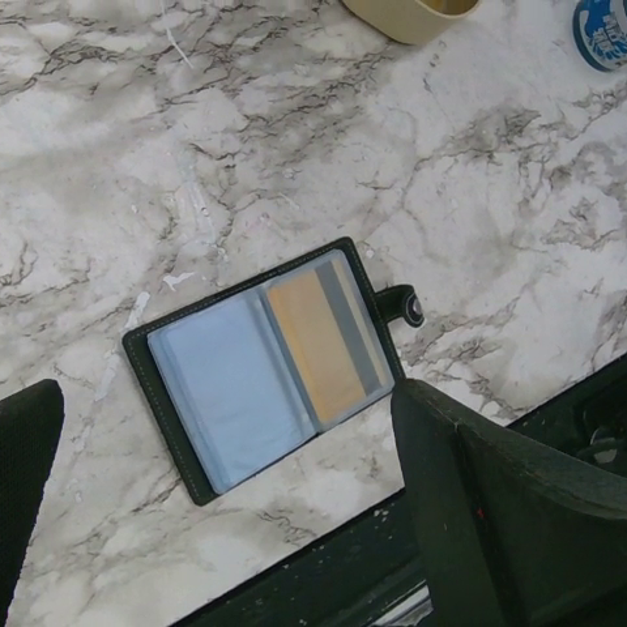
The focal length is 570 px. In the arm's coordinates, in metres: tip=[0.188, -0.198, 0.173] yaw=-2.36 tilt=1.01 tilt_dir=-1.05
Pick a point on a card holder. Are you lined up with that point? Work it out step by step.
Card holder: at (271, 359)
Going straight down, the gripper lands at: (118, 379)
Error right in the picture: about 0.083 m
Error up in the picture: about 0.010 m
Picture right, in the arm's axes = (cos(yaw), sin(yaw)) = (cos(-2.36), sin(-2.36)) = (-0.710, -0.704)
Picture up, in the arm's axes = (-sin(yaw), cos(yaw)) = (0.704, -0.710)
Move = error right * picture right + error up * picture up = 0.083 * (-0.710, -0.704) + 0.010 * (0.704, -0.710) = (-0.052, -0.066) m
Target = tip + move = (0.188, -0.198) + (-0.052, -0.066) = (0.136, -0.264) m
Distance to move = sqrt((-0.052)^2 + (-0.066)^2) = 0.084 m
Lined up (within 0.02 m)? 0.084 >= 0.02, so no
